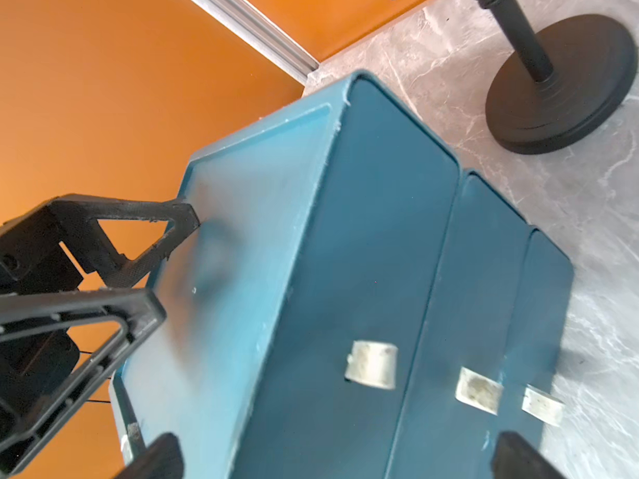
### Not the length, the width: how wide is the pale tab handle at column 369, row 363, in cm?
1.8 centimetres.

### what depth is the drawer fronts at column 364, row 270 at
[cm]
13.2 centimetres.

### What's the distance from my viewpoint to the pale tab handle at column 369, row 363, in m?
0.125 metres.

